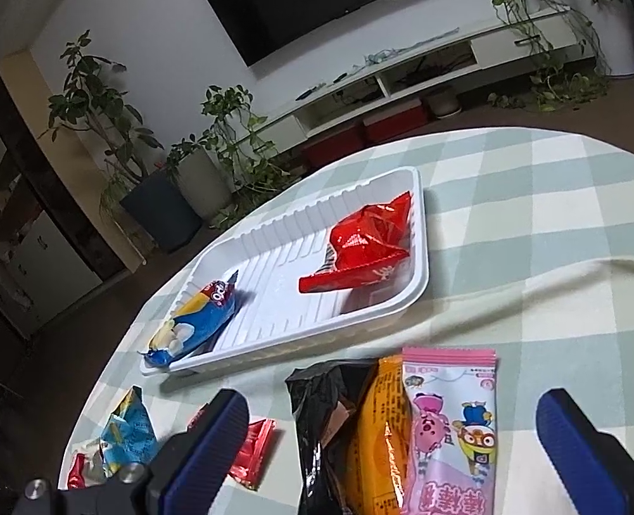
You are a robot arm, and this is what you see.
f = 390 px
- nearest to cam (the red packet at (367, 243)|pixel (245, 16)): the red packet at (367, 243)
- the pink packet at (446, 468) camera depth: 0.134 m
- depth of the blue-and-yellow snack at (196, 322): 0.345 m
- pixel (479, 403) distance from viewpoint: 0.164 m
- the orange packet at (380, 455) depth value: 0.165 m
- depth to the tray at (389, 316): 0.237 m
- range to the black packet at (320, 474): 0.152 m
